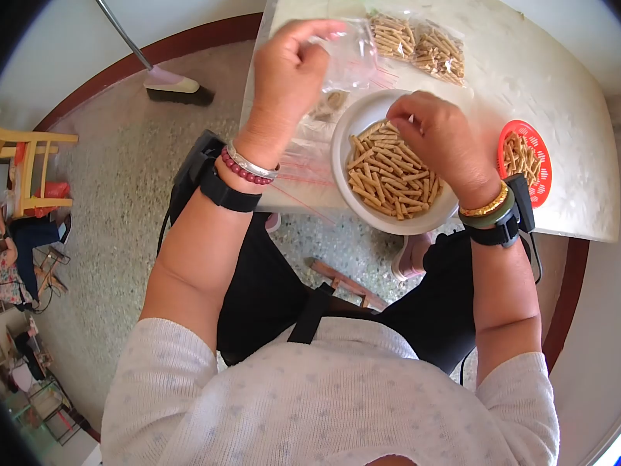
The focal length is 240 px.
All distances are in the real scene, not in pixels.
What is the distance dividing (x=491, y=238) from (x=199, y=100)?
0.97 metres

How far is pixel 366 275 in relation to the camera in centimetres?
80.9

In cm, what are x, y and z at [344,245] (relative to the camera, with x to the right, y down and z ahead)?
(11.5, 4.3, 80.5)

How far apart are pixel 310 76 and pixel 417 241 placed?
644 millimetres

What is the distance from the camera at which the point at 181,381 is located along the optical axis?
0.14 meters

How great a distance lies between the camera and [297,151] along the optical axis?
344 millimetres

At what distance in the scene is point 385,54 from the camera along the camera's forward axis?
309 millimetres

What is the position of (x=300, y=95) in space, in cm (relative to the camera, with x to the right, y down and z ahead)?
(-0.9, -11.2, 17.2)

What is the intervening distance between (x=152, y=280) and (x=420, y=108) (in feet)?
1.12

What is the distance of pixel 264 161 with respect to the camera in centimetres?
20.5

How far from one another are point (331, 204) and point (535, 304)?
0.33 metres

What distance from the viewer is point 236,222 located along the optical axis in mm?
237

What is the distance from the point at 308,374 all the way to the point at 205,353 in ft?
0.34

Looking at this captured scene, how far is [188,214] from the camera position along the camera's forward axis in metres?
0.23

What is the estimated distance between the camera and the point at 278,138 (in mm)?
192

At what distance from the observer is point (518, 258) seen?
189mm

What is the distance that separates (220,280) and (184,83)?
30.87 inches

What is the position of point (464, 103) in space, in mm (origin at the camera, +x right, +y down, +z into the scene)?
(276, -241, 322)
